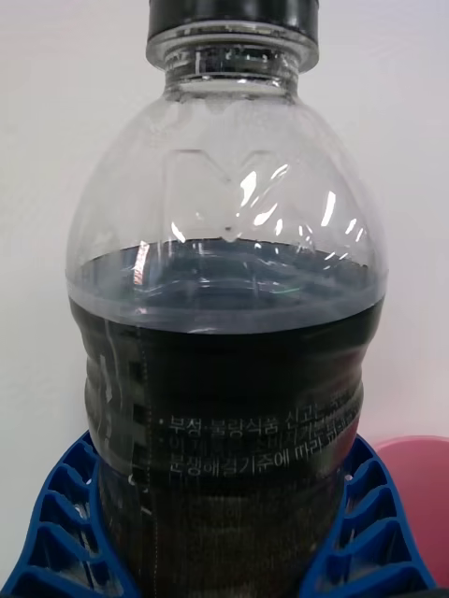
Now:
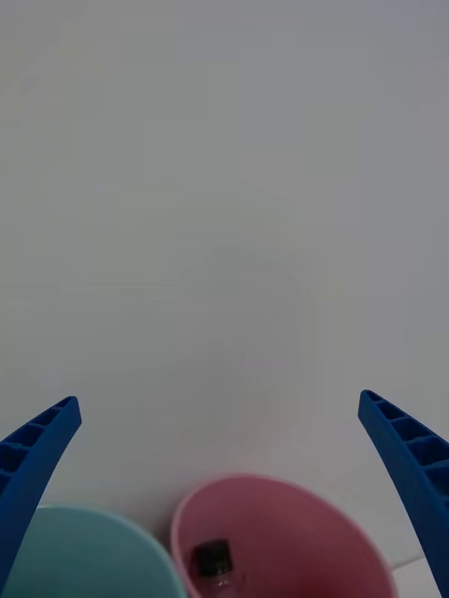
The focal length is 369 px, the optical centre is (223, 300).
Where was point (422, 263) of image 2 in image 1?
out of view
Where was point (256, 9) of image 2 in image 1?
out of view
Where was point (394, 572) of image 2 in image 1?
out of view
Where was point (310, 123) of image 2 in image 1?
out of view
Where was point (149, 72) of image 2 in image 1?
out of view
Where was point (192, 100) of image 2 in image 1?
out of view
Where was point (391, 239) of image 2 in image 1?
out of view
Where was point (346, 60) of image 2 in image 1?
out of view
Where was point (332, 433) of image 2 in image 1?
out of view
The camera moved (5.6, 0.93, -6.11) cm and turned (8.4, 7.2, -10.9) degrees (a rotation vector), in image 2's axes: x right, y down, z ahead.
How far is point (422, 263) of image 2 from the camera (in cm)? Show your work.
In image 1: out of view, so can't triangulate
Depth by eye: about 39.9 cm
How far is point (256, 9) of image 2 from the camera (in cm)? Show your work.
In image 1: out of view, so can't triangulate
Depth by eye: about 26.7 cm
